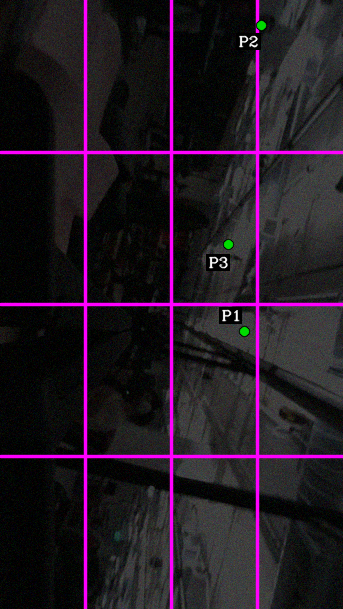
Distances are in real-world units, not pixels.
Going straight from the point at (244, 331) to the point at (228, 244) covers 1.69 metres.
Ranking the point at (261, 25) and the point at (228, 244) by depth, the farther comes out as the point at (228, 244).
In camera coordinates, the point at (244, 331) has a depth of 5.68 metres.
